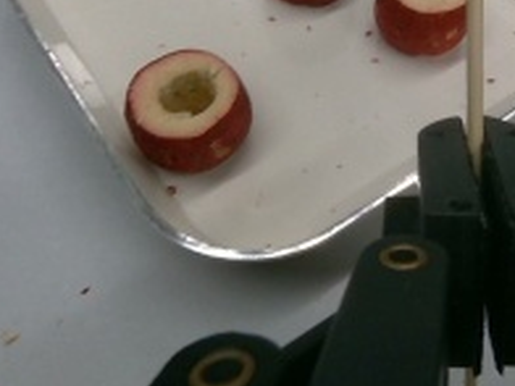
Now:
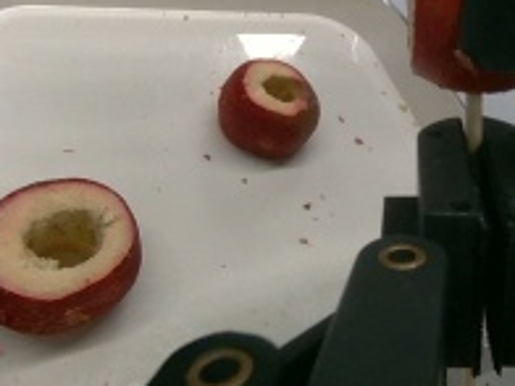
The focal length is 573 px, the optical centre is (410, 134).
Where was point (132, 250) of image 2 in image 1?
[240, 90]
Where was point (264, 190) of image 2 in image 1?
[327, 32]
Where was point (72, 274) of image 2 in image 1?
[204, 116]
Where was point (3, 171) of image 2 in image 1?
[123, 73]
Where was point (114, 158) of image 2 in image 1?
[199, 41]
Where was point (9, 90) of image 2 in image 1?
[98, 14]
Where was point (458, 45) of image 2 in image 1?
moved
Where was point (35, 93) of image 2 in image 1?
[118, 10]
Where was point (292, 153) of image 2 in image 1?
out of view
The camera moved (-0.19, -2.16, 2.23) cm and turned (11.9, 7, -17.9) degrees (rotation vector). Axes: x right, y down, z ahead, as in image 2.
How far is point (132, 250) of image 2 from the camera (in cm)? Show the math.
Match in image 1: (240, 90)
Lens distortion: small
Without the rotation = (240, 90) rotated by (-11.9, -7, 17.9) degrees = (167, 145)
Disparity in y = 145 − 250 = -105 px
Pixels from centre = 145 − 134 = 11 px
Depth = (focal length × move down − pixels from centre × move ahead) / disparity = (573 × (-2.16) − 11 × 2.23) / (-105) = (-1237.68 − 24.53) / (-105) = -1262.21 / (-105) = 12.0 cm
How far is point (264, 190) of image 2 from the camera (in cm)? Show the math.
Match in image 1: (327, 32)
Lens distortion: small
Without the rotation = (327, 32) rotated by (-11.9, -7, 17.9) degrees = (275, 118)
Disparity in y = 118 − 190 = -72 px
Pixels from centre = 118 − 134 = -16 px
Depth = (focal length × move down − pixels from centre × move ahead) / disparity = (573 × (-2.16) − (-16) × 2.23) / (-72) = (-1237.68 − (-35.68)) / (-72) = -1202 / (-72) = 16.7 cm
